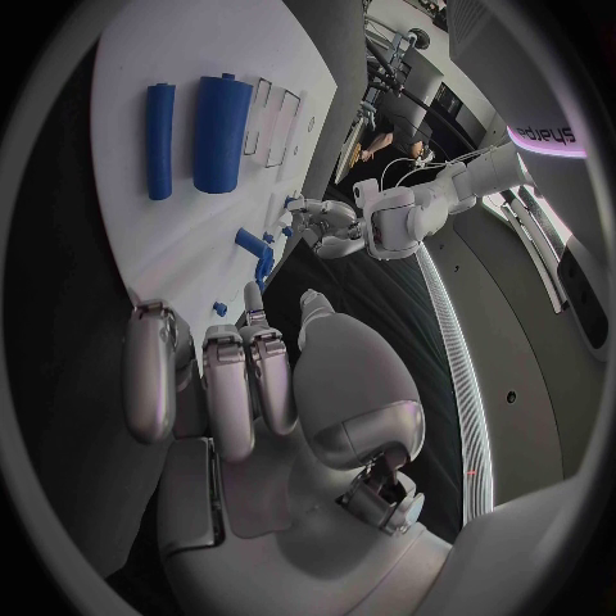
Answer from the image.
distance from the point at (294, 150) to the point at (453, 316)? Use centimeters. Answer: They're about 241.5 cm apart.
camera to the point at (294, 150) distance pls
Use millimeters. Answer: Looks like 224 mm.
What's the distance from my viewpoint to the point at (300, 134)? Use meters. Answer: I'd estimate 0.210 m.
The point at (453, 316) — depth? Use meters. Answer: That's 1.691 m.
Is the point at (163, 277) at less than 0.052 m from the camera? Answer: No
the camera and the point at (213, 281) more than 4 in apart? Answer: Yes
